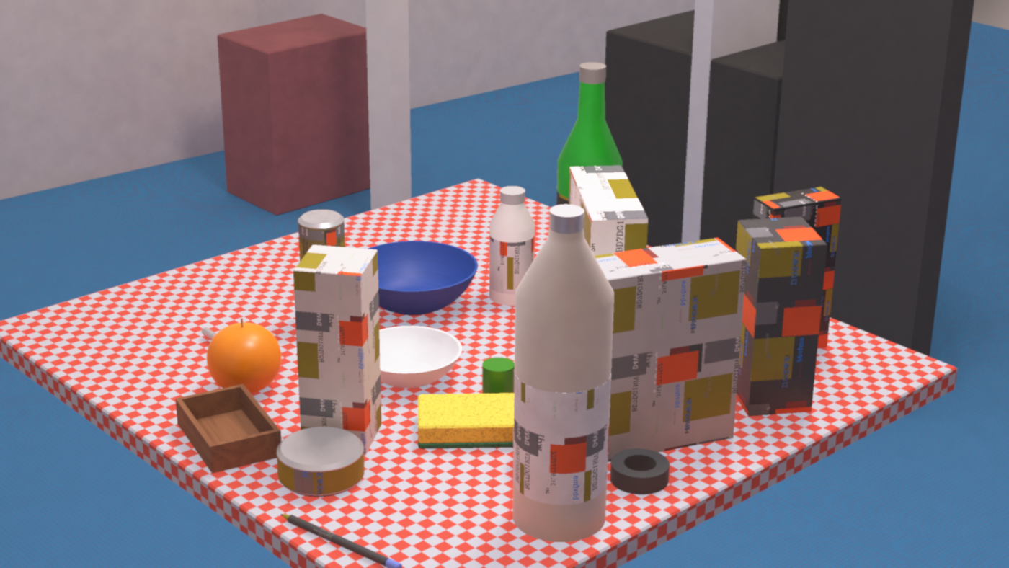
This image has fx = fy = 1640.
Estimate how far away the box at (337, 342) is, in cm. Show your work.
Real span: about 18.3 cm
Edges: (335, 247), (339, 428)
Span in pixels = sqrt((339 - 335)^2 + (428 - 247)^2) = 181 px
Depth = focal length * real span / span in pixels = 1640 * 18.3 / 181 = 165.8 cm
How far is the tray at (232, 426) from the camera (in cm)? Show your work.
Real span: about 8.7 cm
Edges: (186, 437), (270, 418)
Span in pixels = sqrt((270 - 186)^2 + (437 - 418)^2) = 86 px
Depth = focal length * real span / span in pixels = 1640 * 8.7 / 86 = 165.9 cm
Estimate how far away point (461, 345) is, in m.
1.895
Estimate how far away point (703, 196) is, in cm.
378.0
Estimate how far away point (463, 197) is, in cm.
233.5
